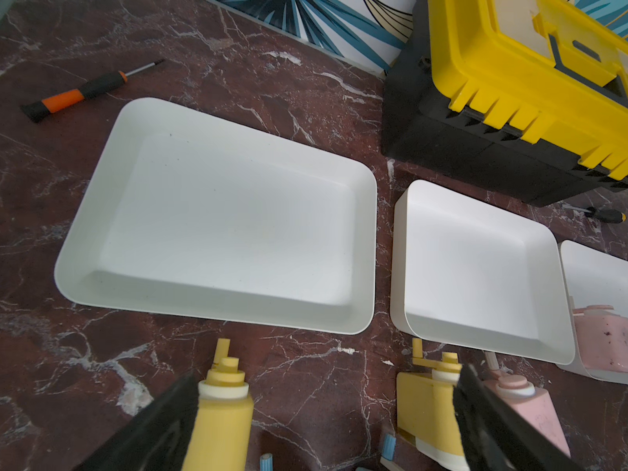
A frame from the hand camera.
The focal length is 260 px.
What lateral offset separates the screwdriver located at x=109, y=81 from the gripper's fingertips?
228 millimetres left, approximately.
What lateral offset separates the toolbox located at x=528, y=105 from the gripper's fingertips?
208 millimetres right, approximately.
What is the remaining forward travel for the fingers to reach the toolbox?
234 millimetres forward.
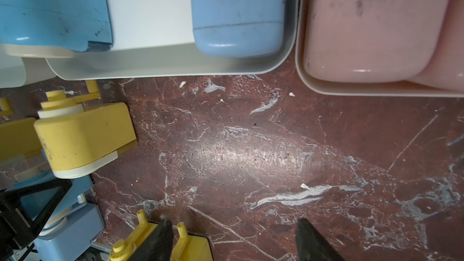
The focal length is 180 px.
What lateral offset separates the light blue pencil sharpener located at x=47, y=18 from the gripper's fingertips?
163 millimetres left, approximately.
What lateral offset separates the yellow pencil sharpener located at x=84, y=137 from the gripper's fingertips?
160 millimetres left, approximately.
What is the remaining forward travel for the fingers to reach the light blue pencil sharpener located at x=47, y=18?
112 millimetres forward.
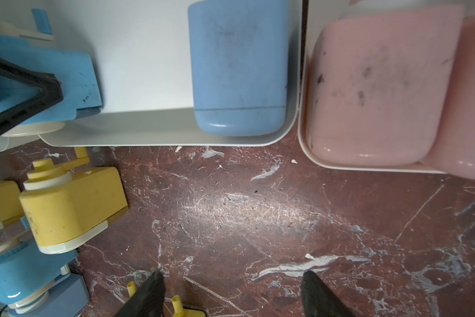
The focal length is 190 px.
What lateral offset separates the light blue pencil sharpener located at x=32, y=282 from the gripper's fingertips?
268 millimetres left, approximately.
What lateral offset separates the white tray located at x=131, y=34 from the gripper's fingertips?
100 millimetres left, approximately.
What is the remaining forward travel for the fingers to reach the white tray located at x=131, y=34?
162 millimetres forward.
